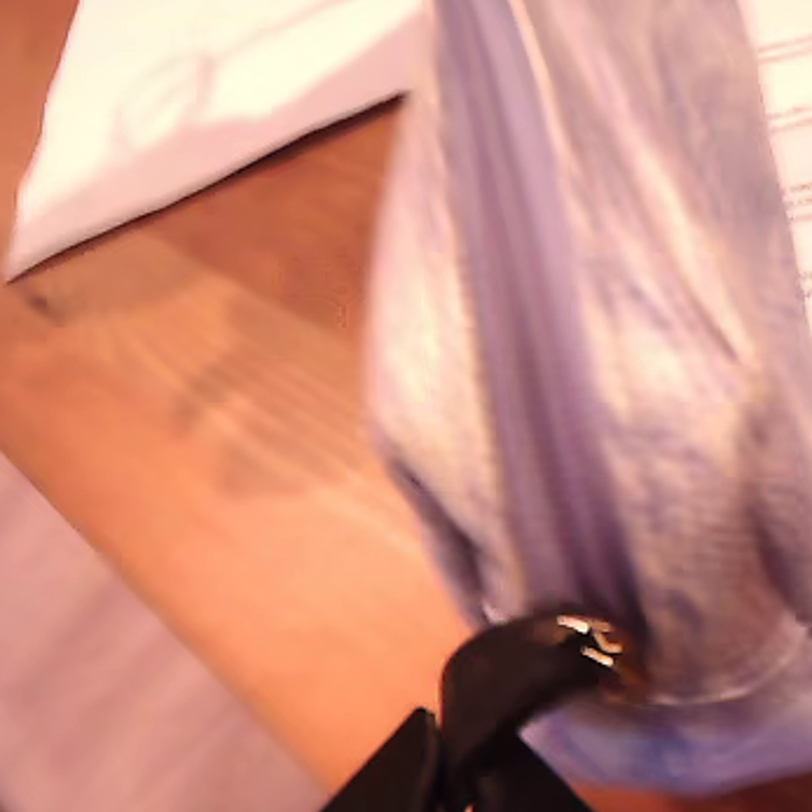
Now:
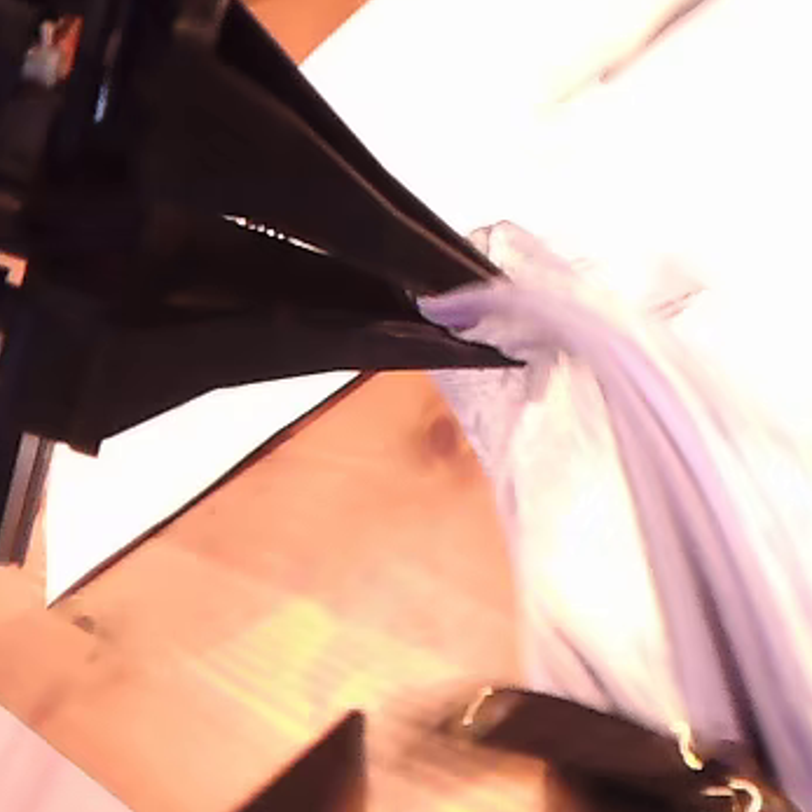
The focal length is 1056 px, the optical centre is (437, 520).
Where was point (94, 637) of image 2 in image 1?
[46, 319]
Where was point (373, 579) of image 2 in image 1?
[372, 301]
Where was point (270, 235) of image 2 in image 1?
out of view
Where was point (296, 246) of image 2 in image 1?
out of view
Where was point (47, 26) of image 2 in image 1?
out of view
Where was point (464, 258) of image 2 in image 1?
out of view
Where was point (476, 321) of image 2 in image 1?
out of view
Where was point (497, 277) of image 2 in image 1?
out of view
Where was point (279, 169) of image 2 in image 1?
out of view
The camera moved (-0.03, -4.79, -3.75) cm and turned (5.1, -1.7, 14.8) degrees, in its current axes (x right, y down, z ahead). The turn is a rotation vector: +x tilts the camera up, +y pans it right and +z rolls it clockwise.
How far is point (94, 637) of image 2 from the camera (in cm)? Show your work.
Match in image 1: (46, 319)
Lens distortion: small
With the camera's turn undone = (46, 319) rotated by (-5.1, 1.7, -14.8) degrees = (59, 516)
Parallax in y = 516 - 637 = -121 px
Pixels from centre = 516 - 520 = -4 px
Depth = (focal length × move down - pixels from centre × move ahead) / parallax = (1056 × (-4.79) - (-4) × (-3.75)) / (-121) = (-5058.24 - 15) / (-121) = -5073.24 / (-121) = 41.9 cm
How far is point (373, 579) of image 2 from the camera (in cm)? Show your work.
Match in image 1: (372, 301)
Lens distortion: small
With the camera's turn undone = (372, 301) rotated by (-5.1, 1.7, -14.8) degrees = (363, 416)
Parallax in y = 416 - 579 = -163 px
Pixels from centre = 416 - 520 = -104 px
Depth = (focal length × move down - pixels from centre × move ahead) / parallax = (1056 × (-4.79) - (-104) × (-3.75)) / (-163) = (-5058.24 - 390) / (-163) = -5448.24 / (-163) = 33.4 cm
